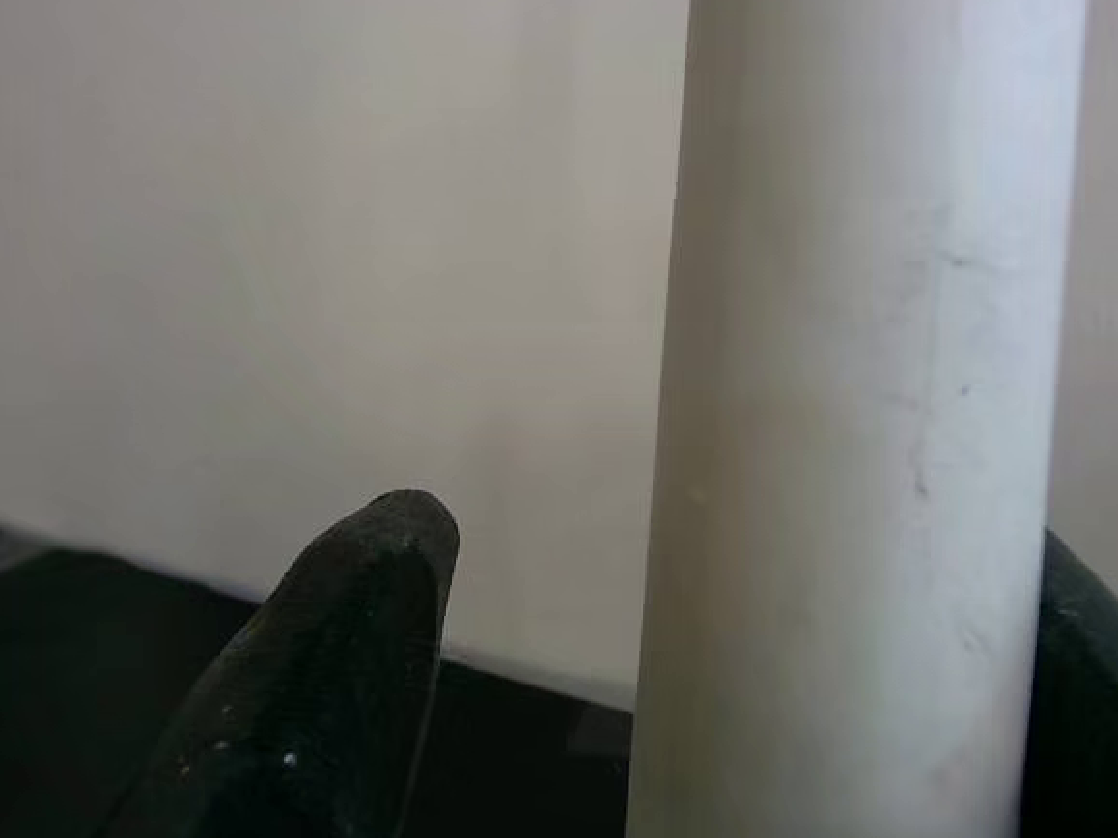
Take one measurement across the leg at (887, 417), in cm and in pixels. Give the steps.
Physical size ≈ 3.2 cm
Endpoints: (661, 399), (1050, 430)
Apparent size = √((1050 − 661)² + (430 − 399)²) = 390 px
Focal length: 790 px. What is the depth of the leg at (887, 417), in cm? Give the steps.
Depth = focal length × physical size / apparent size = 790 × 3.2 / 390 = 6.5 cm
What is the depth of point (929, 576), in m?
0.061
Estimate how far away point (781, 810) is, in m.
0.061
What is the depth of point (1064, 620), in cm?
6.7
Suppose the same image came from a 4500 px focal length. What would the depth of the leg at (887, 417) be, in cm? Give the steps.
Depth = focal length × physical size / apparent size = 4500 × 3.2 / 390 = 36.9 cm
